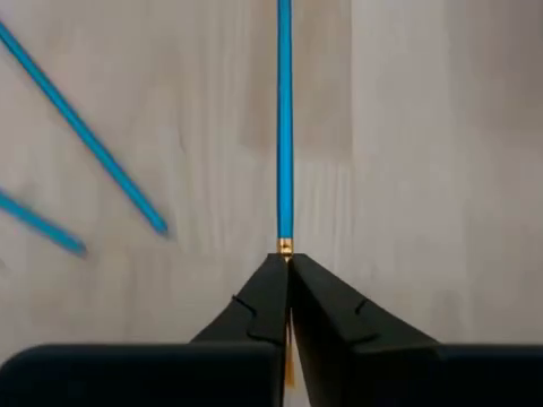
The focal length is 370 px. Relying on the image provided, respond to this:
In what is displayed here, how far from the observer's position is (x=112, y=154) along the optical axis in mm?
143

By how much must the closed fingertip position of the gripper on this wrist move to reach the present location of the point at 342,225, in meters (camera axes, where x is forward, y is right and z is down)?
(0.036, 0.023, -0.011)

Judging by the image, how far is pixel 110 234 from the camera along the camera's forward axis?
0.439ft

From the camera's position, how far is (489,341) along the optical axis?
0.455ft

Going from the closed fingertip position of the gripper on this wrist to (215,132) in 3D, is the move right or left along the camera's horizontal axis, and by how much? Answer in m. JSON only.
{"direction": "left", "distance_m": 0.028}

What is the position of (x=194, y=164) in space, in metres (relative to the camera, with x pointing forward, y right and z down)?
(0.146, -0.031, -0.016)

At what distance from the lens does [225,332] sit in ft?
0.199

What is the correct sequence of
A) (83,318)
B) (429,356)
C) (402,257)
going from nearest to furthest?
(429,356)
(83,318)
(402,257)

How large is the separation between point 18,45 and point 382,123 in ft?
0.532

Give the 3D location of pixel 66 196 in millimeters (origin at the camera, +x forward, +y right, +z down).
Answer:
(136, -79, -3)

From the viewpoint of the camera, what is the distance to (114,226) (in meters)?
0.135

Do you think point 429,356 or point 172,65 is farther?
point 172,65

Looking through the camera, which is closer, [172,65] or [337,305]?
[337,305]

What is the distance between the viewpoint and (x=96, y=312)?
12.5 centimetres

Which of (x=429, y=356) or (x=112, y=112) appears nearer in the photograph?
(x=429, y=356)

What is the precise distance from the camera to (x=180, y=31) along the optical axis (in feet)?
0.539

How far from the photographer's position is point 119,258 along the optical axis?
132mm

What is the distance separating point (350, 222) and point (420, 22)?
10.9cm

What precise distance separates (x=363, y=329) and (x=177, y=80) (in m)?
0.132

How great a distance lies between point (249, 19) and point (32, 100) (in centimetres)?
10.2

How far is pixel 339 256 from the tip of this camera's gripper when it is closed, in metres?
0.039

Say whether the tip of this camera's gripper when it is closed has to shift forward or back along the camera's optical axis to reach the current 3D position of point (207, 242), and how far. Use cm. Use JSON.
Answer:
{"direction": "forward", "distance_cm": 2.8}

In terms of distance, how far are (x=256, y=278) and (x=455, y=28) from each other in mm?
168

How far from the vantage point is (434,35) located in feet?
0.588

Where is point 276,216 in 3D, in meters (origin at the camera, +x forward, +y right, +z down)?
(0.143, 0.002, 0.005)

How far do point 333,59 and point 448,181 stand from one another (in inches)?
2.90

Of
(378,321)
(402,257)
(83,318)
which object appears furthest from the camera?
(402,257)
